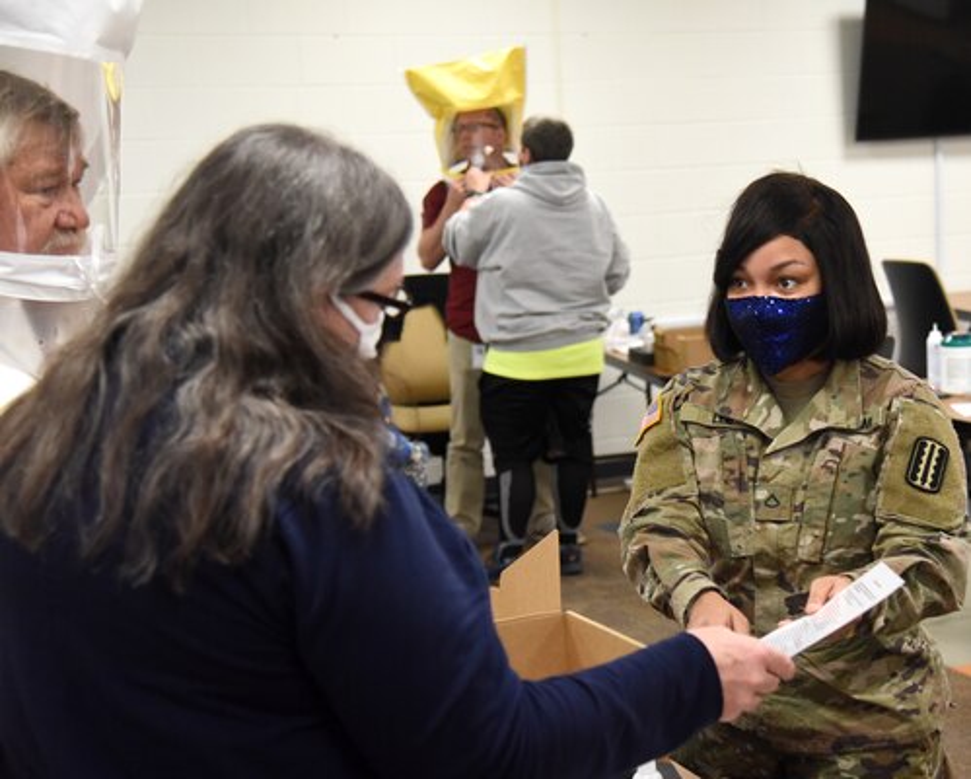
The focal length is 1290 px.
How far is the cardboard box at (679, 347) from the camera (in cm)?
454.7
